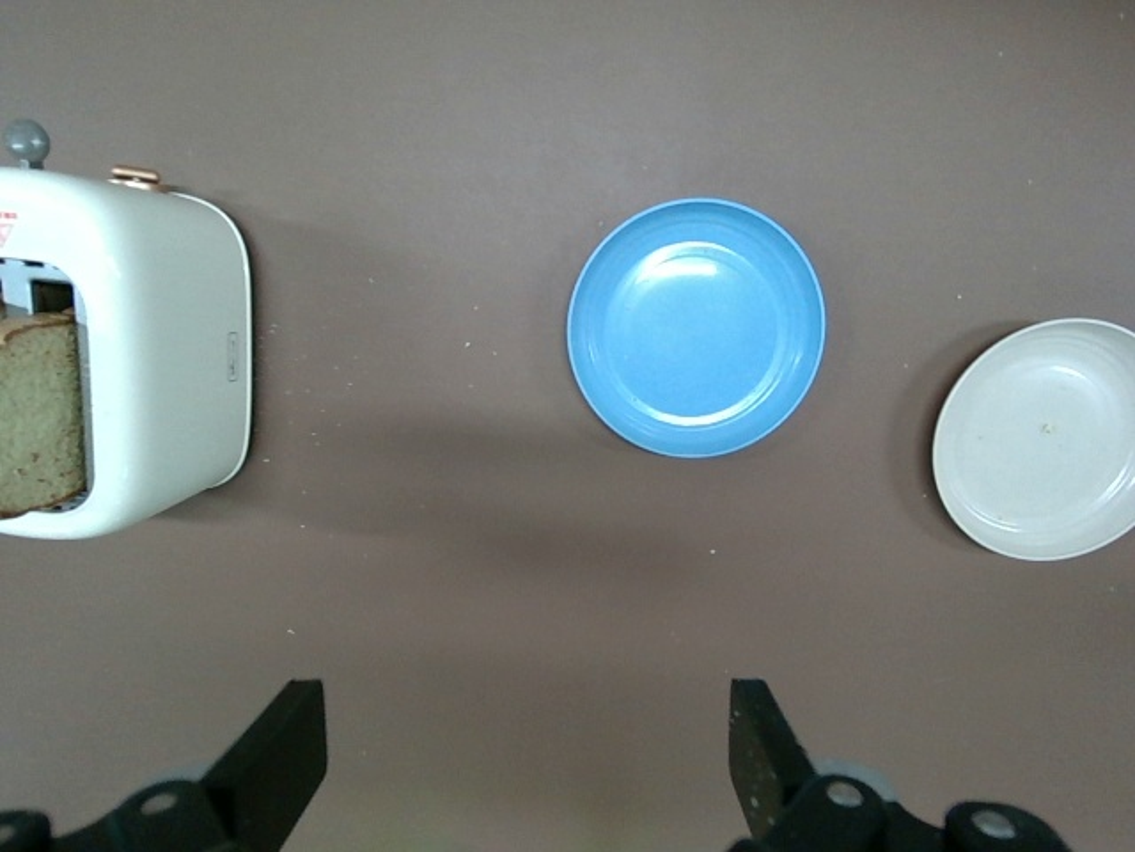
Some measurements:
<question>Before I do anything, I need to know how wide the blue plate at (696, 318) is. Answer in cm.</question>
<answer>19.8 cm</answer>
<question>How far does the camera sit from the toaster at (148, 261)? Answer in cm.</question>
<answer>41.3 cm</answer>
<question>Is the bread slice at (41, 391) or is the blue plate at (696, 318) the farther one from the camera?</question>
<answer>the blue plate</answer>
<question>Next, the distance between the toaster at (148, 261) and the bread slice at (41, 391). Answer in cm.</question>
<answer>9.6 cm</answer>
